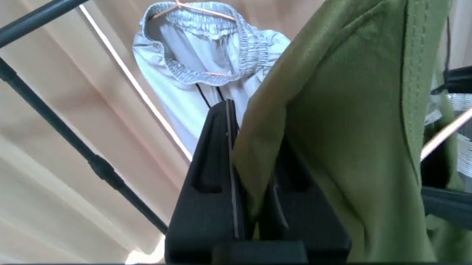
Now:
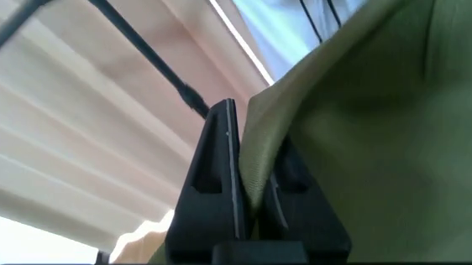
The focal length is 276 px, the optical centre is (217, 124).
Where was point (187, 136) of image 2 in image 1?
[98, 199]
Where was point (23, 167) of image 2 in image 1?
out of view
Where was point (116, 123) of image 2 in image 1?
[14, 188]
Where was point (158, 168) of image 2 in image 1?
[61, 236]
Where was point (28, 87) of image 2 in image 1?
out of view
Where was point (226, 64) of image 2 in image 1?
[141, 129]
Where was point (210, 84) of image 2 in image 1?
[124, 147]
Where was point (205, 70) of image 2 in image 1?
[119, 133]
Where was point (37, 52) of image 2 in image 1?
out of view
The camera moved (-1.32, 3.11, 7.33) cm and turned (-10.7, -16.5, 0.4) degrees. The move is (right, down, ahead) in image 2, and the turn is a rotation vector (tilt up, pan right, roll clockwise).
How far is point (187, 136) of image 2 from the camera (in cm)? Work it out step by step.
Match in image 1: (98, 199)
Lens distortion: small
Without the rotation = (98, 199) rotated by (10.7, 16.5, -0.4) degrees = (187, 142)
Disparity in y = 142 - 136 = 6 px, too small to triangulate
Estimated depth ~ 106.3 cm
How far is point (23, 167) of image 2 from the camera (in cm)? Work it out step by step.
Match in image 1: out of view, so can't triangulate
Estimated depth ~ 103.5 cm
